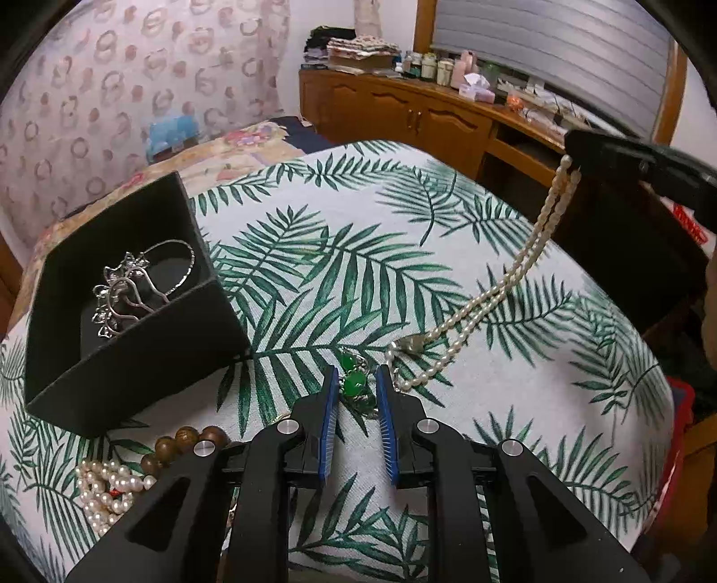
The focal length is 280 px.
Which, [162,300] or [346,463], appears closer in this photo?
[346,463]

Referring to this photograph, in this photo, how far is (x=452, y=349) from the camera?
14.7cm

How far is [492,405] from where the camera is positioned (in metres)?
0.128

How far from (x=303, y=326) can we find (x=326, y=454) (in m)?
0.085

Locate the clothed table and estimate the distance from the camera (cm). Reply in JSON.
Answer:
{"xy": [559, 403], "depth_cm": 12.7}

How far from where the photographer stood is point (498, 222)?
0.725ft

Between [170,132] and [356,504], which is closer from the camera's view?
[356,504]

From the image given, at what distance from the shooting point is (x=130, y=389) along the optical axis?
0.303ft

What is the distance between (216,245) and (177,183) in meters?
0.057

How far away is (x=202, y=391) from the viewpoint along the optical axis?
0.122 m

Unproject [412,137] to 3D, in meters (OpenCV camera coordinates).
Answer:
(0.268, -0.825, 1.159)

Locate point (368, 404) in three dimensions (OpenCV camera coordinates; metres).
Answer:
(0.005, 0.047, 0.126)

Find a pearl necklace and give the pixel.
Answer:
(529, 255)

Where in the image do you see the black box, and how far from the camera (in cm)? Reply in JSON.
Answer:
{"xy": [134, 354], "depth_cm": 8.3}

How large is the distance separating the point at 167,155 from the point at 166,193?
1676 mm

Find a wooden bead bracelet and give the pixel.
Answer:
[179, 443]

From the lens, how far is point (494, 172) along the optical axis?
1.050 meters

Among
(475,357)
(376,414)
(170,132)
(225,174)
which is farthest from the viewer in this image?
(170,132)

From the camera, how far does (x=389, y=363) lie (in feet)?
0.458

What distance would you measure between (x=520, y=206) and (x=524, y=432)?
143.1 cm

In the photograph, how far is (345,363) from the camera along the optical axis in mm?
137
